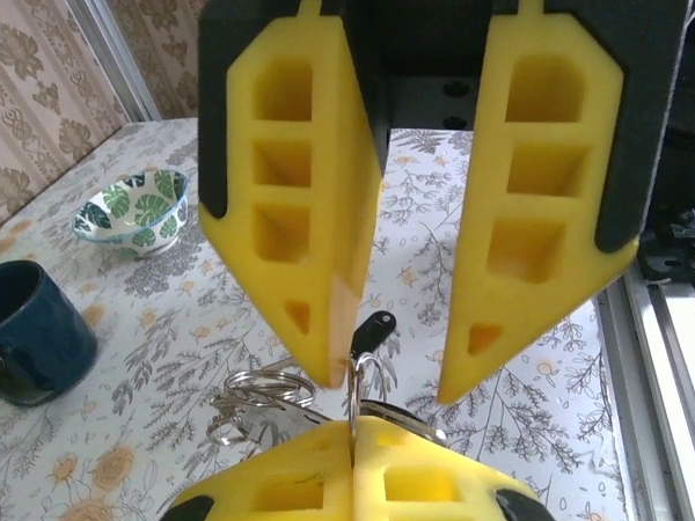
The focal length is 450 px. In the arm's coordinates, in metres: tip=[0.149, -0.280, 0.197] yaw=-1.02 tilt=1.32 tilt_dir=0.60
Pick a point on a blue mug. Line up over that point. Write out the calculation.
Blue mug: pixel (23, 329)
Spot straight below the gripper: (354, 442)
Gap right in the image ~ -0.255 m
Gap up in the image ~ 0.167 m
Image right, in the arm's axes = (cos(yaw), sin(yaw)) = (cos(-1.02), sin(-1.02)) = (0.523, -0.852)
Image up, in the arm's axes = (-sin(yaw), cos(yaw)) = (0.852, 0.523)
Move = gap right * image right + gap up * image up = -0.255 * (0.523, -0.852) + 0.167 * (0.852, 0.523) = (0.009, 0.305) m
Goal = tip + move = (0.149, -0.280) + (0.009, 0.305) = (0.158, 0.025) m
Distance to move = sqrt(0.009**2 + 0.305**2) = 0.305 m
Lined up before moving (within 0.02 m)? 0.305 >= 0.02, so no
